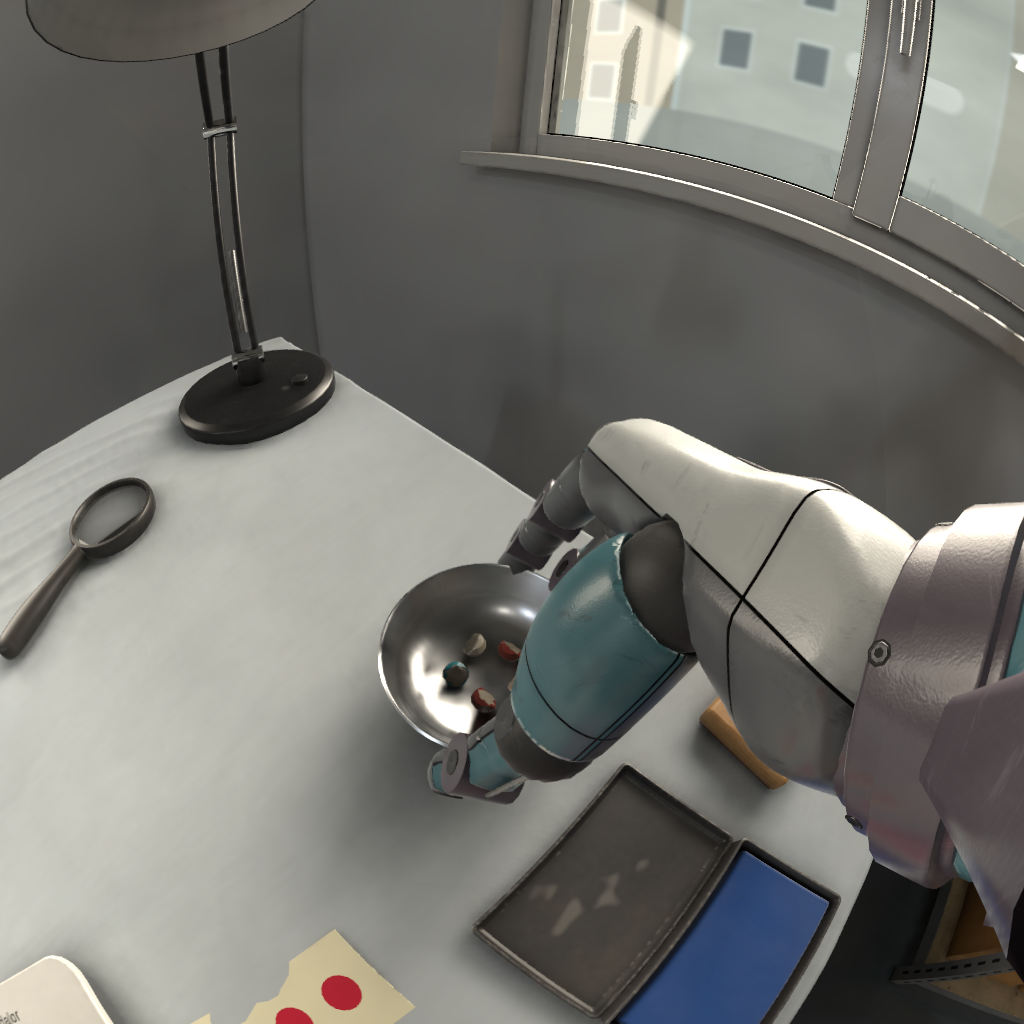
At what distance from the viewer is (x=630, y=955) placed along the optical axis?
13.9 cm

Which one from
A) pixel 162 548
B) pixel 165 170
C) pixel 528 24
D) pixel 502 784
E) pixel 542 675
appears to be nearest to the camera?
pixel 542 675

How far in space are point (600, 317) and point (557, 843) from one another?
848mm

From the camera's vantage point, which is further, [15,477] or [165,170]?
[165,170]

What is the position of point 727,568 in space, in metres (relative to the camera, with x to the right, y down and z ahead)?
(0.038, 0.010, 0.079)

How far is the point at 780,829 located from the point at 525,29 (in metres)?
1.231

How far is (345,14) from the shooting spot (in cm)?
73.0

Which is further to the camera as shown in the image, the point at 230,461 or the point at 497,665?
the point at 230,461

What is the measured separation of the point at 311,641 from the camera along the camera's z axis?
247 mm

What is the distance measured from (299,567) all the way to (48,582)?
207 millimetres

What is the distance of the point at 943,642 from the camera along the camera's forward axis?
40 millimetres

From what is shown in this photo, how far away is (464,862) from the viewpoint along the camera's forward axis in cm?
17.3

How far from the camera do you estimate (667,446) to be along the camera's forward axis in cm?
11.5

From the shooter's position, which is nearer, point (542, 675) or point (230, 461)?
point (542, 675)

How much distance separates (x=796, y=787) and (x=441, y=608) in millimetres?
222

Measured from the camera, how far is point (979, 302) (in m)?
0.410

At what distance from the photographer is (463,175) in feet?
2.788

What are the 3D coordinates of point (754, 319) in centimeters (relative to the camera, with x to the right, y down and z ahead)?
(38.0, -30.2, 63.8)

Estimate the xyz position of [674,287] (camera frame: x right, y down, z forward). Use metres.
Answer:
(0.272, -0.375, 0.704)

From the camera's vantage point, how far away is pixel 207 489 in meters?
0.327

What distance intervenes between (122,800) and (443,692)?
0.193 m

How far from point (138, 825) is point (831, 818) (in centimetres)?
36.6

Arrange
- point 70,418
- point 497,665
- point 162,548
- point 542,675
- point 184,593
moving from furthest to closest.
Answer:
point 70,418 > point 162,548 > point 184,593 > point 497,665 > point 542,675
